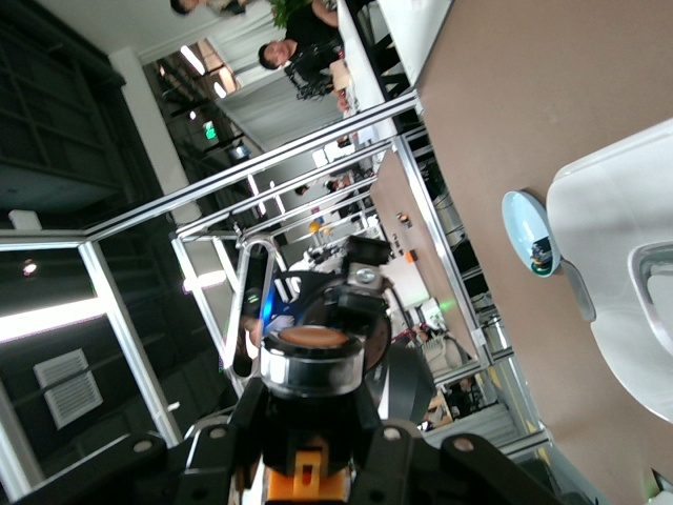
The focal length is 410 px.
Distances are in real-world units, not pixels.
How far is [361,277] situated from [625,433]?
0.802m

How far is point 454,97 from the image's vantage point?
3.171ft

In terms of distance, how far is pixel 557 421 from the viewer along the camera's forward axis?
1.160m

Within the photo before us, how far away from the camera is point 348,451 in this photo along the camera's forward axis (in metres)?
0.136

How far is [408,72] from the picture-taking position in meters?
1.270

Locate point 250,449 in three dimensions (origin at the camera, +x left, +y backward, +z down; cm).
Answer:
(2.8, -12.7, 6.1)

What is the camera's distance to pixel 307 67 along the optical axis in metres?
2.697

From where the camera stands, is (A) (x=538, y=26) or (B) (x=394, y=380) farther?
(A) (x=538, y=26)

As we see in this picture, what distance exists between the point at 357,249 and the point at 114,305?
1.335 meters

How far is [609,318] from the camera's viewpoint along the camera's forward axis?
1.188ft

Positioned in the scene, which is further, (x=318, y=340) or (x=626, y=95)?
(x=626, y=95)

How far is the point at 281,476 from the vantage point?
135 millimetres

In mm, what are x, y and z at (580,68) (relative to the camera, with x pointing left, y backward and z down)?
(-306, -511, -235)

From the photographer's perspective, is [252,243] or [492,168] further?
[492,168]

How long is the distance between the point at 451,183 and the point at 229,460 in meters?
1.263

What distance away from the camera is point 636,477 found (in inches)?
31.59

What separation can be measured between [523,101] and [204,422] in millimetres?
722

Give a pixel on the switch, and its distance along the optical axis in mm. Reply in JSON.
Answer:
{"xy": [312, 368], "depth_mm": 135}
